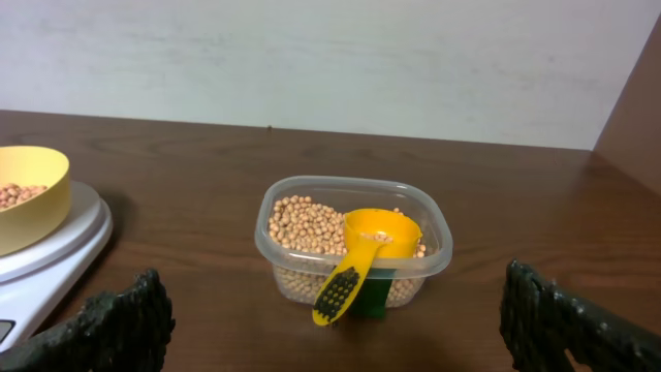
**Question:** What is the separation between the fingertips and the container at 349,194? Use centimeters.
**Answer:** roughly 23.7 cm

**Question:** Looking at the image, is the yellow scoop at 382,233 situated on the gripper's left or right?
**Answer:** right

**Question:** Find the left/right offset of the pale yellow bowl at 33,165 relative to the tips of the gripper. Use centimeters.
**Answer:** 27.4 cm left

